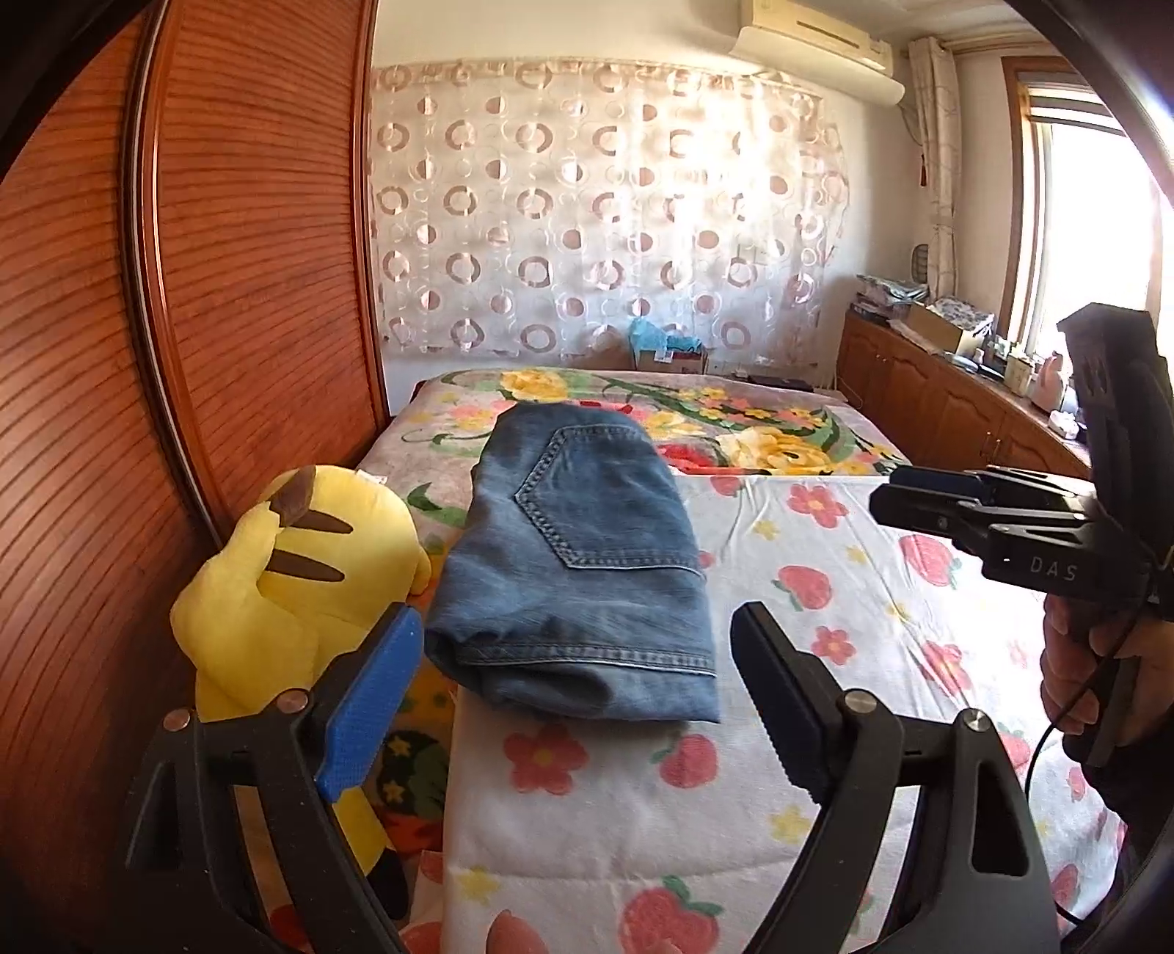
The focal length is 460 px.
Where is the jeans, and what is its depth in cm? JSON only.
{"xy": [569, 604], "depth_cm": 22.0}
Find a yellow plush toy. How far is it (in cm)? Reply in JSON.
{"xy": [312, 568], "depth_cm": 41.6}
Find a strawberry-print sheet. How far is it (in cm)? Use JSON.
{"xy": [613, 836], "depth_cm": 17.4}
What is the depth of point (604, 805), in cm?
18.8
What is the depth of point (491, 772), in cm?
20.1
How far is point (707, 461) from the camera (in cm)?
97.8
